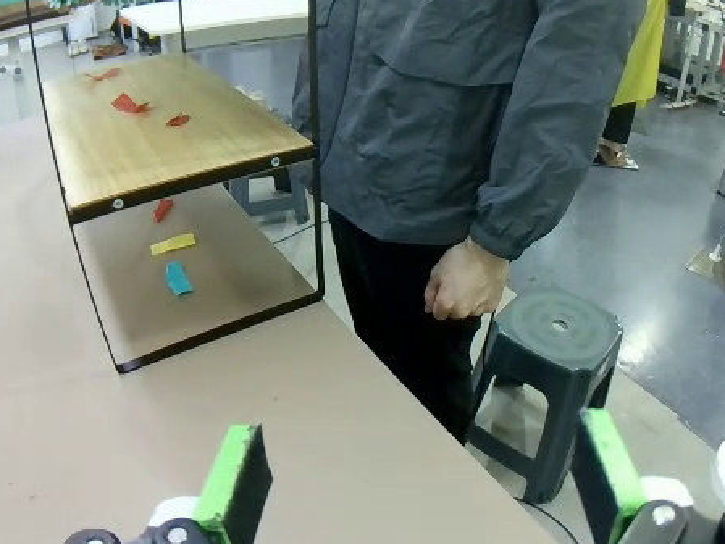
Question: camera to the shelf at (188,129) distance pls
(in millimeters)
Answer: 498

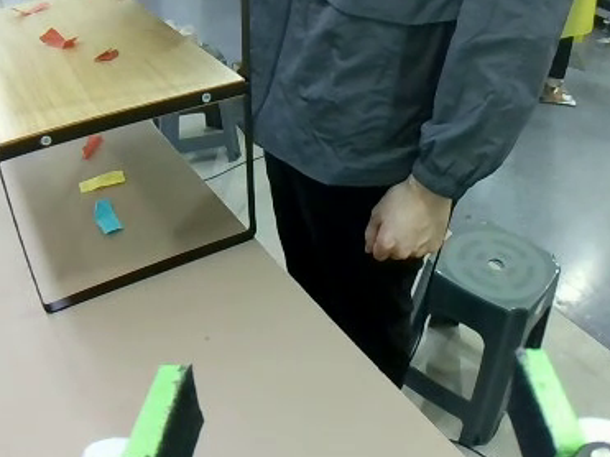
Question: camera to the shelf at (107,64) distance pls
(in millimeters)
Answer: 491

